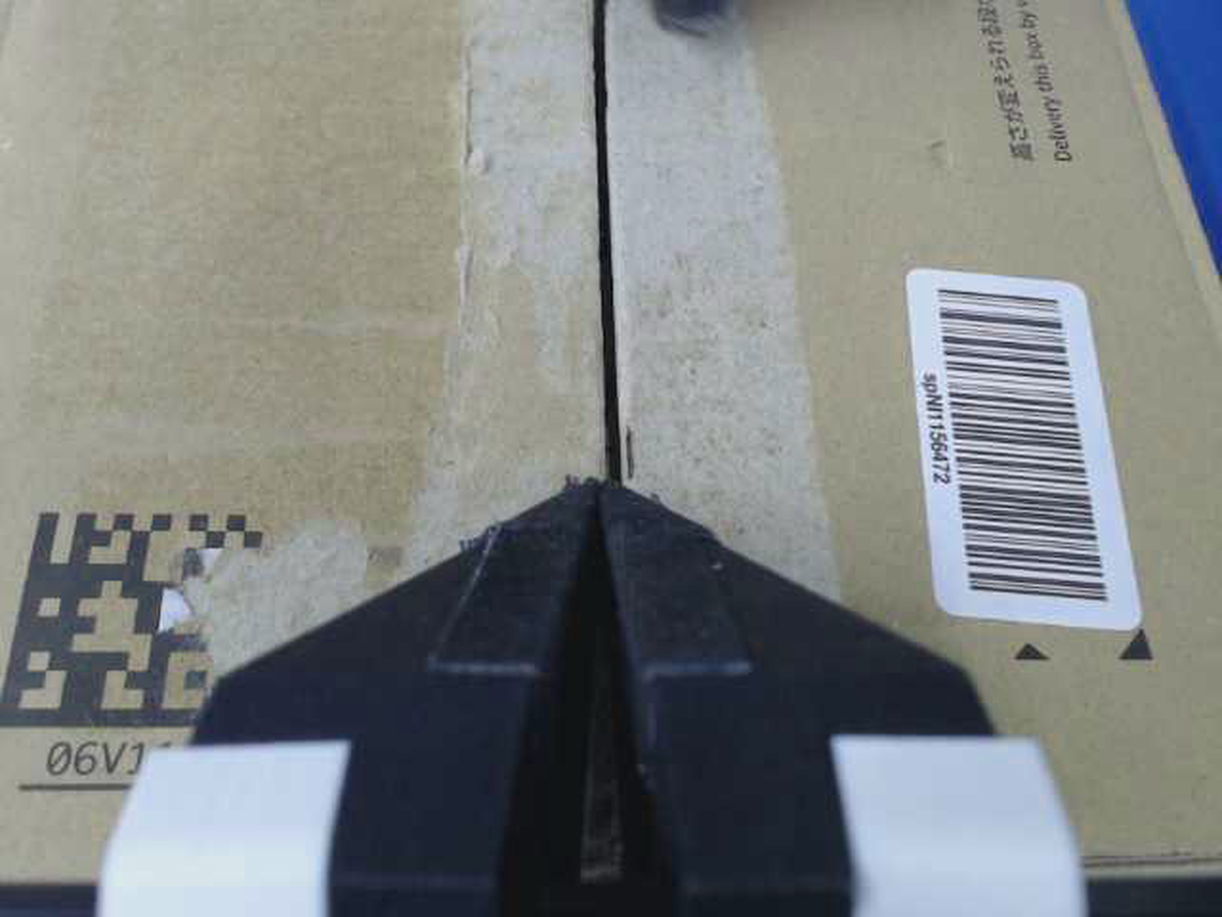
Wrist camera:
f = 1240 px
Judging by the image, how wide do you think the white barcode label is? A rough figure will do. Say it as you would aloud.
twenty-nine millimetres
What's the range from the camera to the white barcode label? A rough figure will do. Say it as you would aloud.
one hundred seventy-nine millimetres
